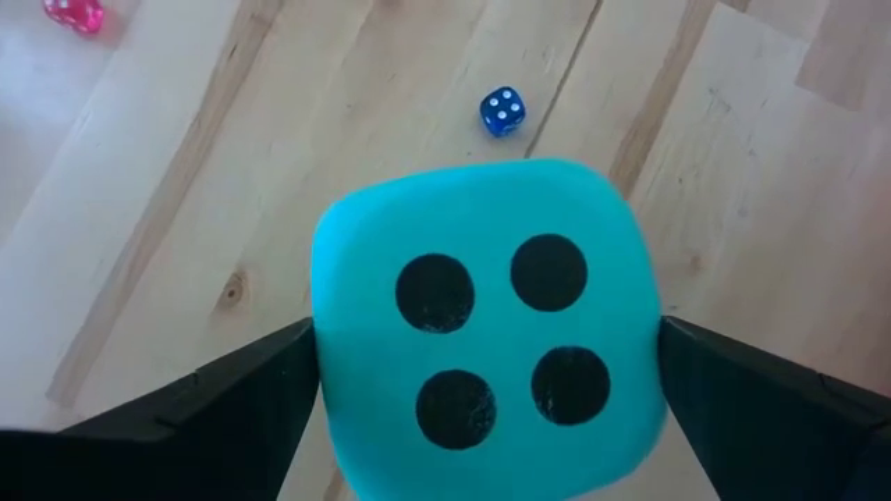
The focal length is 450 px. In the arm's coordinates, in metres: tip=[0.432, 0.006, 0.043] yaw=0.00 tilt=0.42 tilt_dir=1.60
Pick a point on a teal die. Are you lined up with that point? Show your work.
Teal die: pixel (487, 298)
Where the gripper would land: (491, 333)
Error right in the image ≈ -0.001 m
Error up in the image ≈ 0.009 m
Image right, in the arm's axes = (cos(yaw), sin(yaw)) = (cos(0.00), sin(0.00)) = (1.000, 0.000)
Image up, in the arm's axes = (-sin(yaw), cos(yaw)) = (0.000, 1.000)
Move = error right × image right + error up × image up = -0.001 × (1.000, 0.000) + 0.009 × (0.000, 1.000) = (-0.001, 0.009) m
New position = tip + move = (0.432, 0.006) + (-0.001, 0.009) = (0.431, 0.015) m
Length of the move = √((-0.001)² + 0.009²) = 0.009 m
Lined up (within 0.02 m)? 0.009 < 0.02, so yes
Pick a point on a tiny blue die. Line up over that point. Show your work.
Tiny blue die: pixel (503, 109)
Where the gripper would land: (491, 333)
Error right in the image ≈ 0.009 m
Error up in the image ≈ 0.076 m
Image right, in the arm's axes = (cos(yaw), sin(yaw)) = (cos(0.00), sin(0.00)) = (1.000, 0.000)
Image up, in the arm's axes = (-sin(yaw), cos(yaw)) = (0.000, 1.000)
Move = error right × image right + error up × image up = 0.009 × (1.000, 0.000) + 0.076 × (0.000, 1.000) = (0.009, 0.076) m
New position = tip + move = (0.432, 0.006) + (0.009, 0.076) = (0.441, 0.082) m
Length of the move = √(0.009² + 0.076²) = 0.077 m
Lined up to begin with (within 0.02 m)? 0.077 ≥ 0.02, so no
